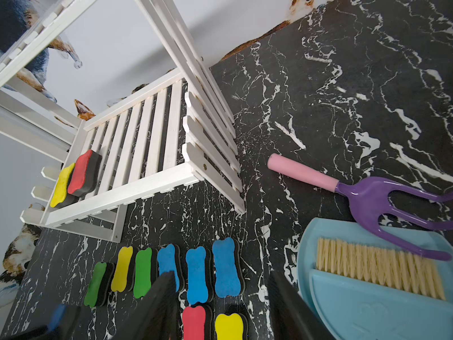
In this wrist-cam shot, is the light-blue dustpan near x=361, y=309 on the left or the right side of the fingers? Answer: right
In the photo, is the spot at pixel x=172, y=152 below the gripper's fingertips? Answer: Nope.
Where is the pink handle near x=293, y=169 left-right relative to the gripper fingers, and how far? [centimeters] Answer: 10.1 to the right
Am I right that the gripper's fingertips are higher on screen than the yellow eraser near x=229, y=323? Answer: Yep.
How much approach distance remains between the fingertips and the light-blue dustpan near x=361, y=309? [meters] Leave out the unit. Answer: 0.058
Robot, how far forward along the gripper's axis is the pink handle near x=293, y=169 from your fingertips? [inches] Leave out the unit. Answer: 7.7
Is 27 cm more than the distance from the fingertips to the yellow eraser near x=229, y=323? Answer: Yep.
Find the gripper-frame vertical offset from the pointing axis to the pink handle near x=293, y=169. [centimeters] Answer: 3.6 down
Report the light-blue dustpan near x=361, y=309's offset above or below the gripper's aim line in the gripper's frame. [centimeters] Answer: 12.1 down
